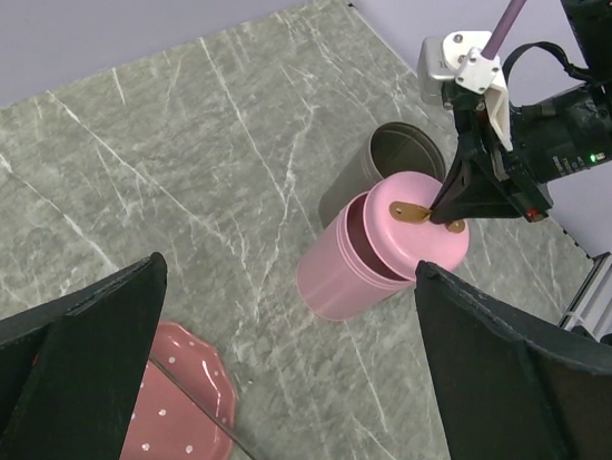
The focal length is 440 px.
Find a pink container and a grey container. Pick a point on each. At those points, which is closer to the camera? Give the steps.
Pink container: pixel (364, 258), depth ≈ 41.9 cm
Grey container: pixel (398, 147), depth ≈ 56.5 cm
Depths: 41.9 < 56.5
Closer: pink container
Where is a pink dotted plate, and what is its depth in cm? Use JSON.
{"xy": [173, 442], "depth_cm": 42.8}
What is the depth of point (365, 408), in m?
0.52
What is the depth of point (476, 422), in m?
0.10
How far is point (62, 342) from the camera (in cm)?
8.8
